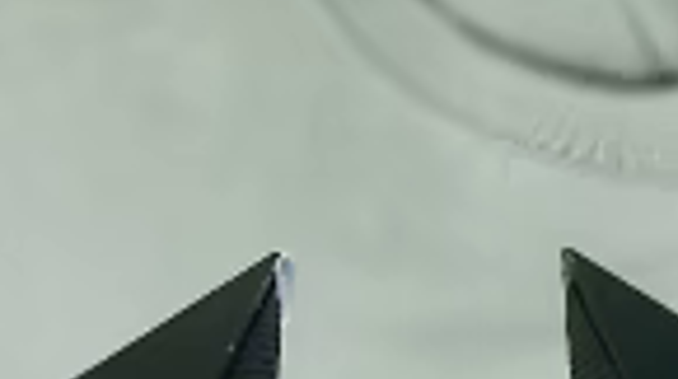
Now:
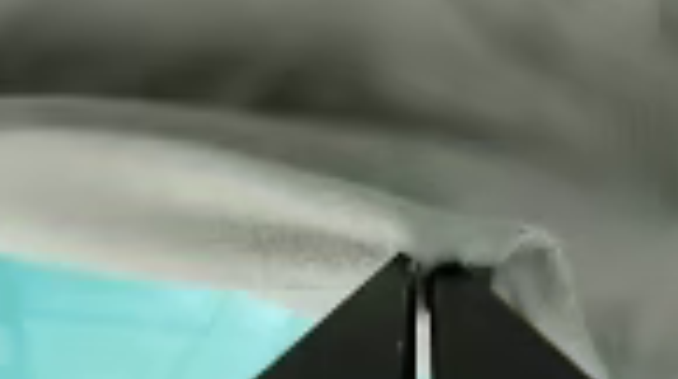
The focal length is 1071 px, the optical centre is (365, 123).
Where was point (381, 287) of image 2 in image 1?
on the gripper
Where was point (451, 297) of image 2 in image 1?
on the gripper
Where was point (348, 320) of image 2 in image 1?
on the gripper
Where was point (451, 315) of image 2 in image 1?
on the gripper
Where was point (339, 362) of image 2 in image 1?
on the gripper
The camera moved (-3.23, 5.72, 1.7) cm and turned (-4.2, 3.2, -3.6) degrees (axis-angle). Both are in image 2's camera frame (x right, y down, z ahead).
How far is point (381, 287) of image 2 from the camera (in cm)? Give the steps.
Match in image 1: it moves with the camera, so can't triangulate
Depth by eye: about 15.0 cm
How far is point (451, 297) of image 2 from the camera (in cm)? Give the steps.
Match in image 1: it moves with the camera, so can't triangulate
Depth by eye: about 14.6 cm
